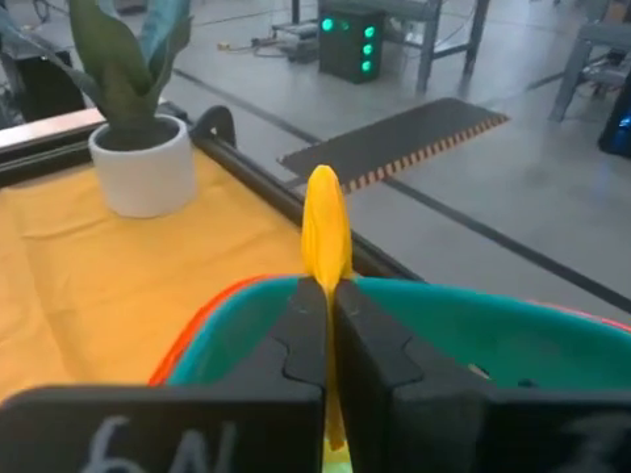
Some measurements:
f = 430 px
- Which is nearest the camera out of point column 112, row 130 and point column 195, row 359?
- point column 195, row 359
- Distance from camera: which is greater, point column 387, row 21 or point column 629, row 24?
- point column 387, row 21
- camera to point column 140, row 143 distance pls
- about 0.41 m
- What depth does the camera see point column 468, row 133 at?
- about 2.57 m
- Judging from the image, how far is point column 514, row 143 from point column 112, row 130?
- about 2.46 m
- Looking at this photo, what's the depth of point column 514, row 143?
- about 2.46 m
